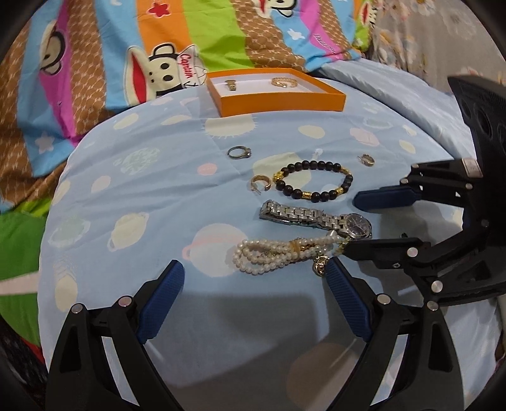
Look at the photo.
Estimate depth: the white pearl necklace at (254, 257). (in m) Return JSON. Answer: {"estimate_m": 0.121}
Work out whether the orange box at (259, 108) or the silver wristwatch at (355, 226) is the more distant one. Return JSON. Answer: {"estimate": "orange box"}
